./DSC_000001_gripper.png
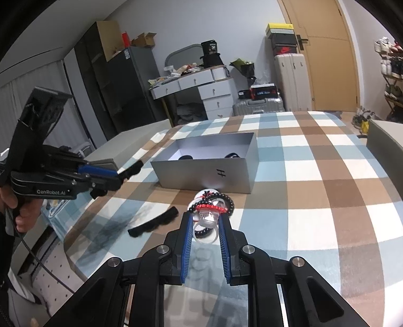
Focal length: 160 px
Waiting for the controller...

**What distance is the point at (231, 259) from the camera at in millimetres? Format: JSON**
{"value_mm": 69}

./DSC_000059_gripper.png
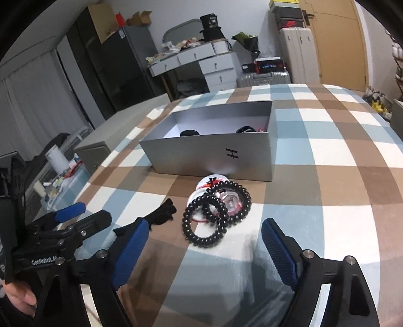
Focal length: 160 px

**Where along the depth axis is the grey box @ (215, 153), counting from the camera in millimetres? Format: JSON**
{"value_mm": 183}

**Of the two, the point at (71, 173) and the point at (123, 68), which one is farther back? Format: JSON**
{"value": "point at (123, 68)"}

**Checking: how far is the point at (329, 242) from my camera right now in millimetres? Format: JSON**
{"value_mm": 97}

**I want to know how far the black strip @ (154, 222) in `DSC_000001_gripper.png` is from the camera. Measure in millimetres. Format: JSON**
{"value_mm": 235}

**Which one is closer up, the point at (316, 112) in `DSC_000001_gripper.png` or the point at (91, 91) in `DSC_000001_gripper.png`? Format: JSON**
{"value": "point at (316, 112) in `DSC_000001_gripper.png`"}

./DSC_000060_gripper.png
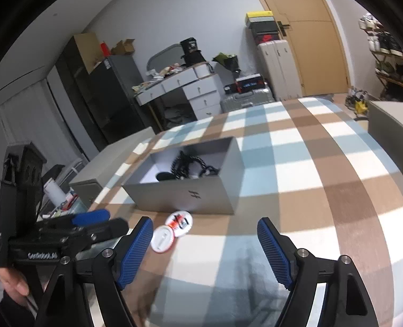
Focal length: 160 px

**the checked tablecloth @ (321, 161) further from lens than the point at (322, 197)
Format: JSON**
{"value": true}

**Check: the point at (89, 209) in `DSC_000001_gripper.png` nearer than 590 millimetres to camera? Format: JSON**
{"value": true}

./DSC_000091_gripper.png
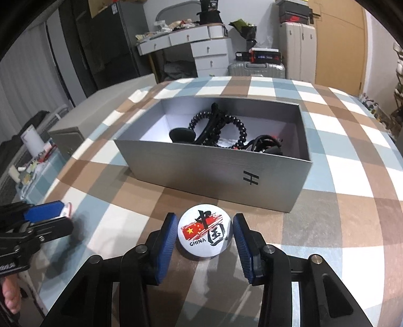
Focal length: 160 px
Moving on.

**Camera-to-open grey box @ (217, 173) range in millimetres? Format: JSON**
{"value_mm": 130}

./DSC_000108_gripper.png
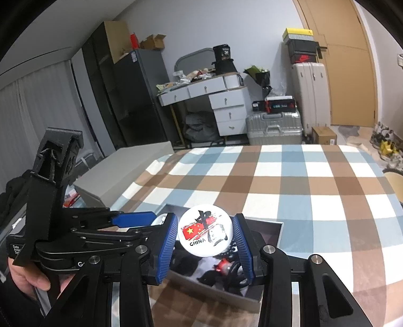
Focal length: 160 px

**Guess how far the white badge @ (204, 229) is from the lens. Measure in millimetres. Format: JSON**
{"value_mm": 114}

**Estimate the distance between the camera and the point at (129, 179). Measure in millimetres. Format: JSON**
{"value_mm": 482}

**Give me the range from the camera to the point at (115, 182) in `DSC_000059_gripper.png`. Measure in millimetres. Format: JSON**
{"value_mm": 295}

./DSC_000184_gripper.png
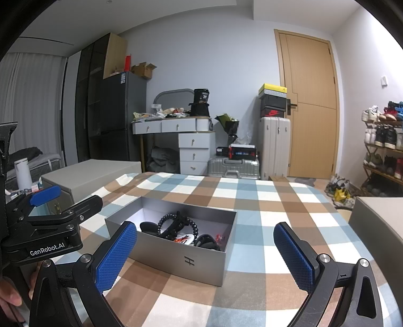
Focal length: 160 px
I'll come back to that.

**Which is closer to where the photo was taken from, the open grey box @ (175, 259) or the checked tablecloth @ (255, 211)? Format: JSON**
{"value": "open grey box"}

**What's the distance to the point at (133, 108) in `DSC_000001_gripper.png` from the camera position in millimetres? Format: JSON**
{"value_mm": 2042}

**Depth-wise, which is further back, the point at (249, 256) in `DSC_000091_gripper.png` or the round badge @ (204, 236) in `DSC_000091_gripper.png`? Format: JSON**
{"value": "round badge @ (204, 236) in `DSC_000091_gripper.png`"}

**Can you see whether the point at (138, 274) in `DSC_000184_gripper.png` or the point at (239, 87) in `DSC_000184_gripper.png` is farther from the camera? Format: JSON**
{"value": "point at (239, 87) in `DSC_000184_gripper.png`"}

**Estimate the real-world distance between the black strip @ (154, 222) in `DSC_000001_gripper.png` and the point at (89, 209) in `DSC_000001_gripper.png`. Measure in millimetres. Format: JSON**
{"value_mm": 239}

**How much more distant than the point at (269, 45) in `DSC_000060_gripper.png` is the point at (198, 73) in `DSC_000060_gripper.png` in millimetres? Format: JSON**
{"value_mm": 405}

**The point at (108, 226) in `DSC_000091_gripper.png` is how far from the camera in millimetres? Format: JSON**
{"value_mm": 153}

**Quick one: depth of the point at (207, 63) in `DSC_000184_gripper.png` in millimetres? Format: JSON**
{"value_mm": 1914}

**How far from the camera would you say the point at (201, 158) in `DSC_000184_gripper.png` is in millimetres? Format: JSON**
{"value_mm": 1748}

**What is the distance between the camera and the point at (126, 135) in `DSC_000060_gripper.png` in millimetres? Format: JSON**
{"value_mm": 2148}

